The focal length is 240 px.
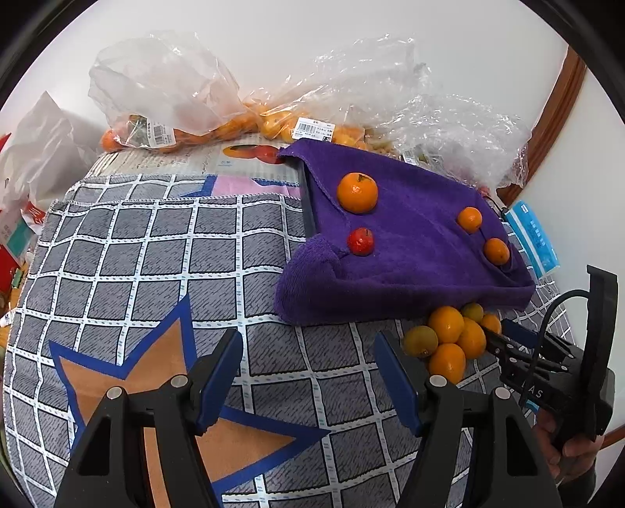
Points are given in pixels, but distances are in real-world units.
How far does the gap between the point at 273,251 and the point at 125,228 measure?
140 mm

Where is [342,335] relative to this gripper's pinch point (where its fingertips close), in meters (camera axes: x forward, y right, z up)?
(0.036, 0.025, -0.011)

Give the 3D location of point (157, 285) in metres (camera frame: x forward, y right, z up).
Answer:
(0.152, -0.111, -0.010)

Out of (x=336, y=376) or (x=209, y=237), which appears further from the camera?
(x=209, y=237)

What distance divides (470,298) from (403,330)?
75mm

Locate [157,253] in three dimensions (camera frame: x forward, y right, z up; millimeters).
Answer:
(166, -121, 15)

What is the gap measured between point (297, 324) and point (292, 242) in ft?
0.250

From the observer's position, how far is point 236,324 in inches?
5.86

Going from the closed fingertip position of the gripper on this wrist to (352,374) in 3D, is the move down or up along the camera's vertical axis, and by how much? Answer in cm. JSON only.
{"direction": "down", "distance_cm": 3.5}

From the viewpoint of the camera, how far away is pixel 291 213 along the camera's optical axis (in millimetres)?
224

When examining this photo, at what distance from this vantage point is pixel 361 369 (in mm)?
154

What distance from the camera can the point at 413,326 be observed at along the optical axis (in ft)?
0.612

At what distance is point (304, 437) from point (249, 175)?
249 millimetres

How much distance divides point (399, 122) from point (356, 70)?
108 mm

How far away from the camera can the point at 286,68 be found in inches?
10.54

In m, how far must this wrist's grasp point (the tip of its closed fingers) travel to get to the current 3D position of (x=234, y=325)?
0.051

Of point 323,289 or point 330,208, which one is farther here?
point 330,208

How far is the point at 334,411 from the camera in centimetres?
13.1

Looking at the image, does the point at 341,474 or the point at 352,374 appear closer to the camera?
the point at 341,474

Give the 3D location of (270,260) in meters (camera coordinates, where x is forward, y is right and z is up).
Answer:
(0.179, -0.028, 0.008)

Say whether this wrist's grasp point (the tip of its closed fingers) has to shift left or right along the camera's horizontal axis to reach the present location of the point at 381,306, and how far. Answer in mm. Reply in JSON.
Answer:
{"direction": "right", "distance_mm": 52}

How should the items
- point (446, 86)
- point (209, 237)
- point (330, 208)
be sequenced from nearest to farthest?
point (209, 237) < point (330, 208) < point (446, 86)

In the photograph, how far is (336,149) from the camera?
0.266 m

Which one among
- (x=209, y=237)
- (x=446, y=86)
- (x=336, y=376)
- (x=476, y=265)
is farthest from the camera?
(x=446, y=86)

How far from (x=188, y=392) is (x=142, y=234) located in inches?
6.49

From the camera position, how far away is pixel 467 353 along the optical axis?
0.170 metres

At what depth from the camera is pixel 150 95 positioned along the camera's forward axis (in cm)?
13.1
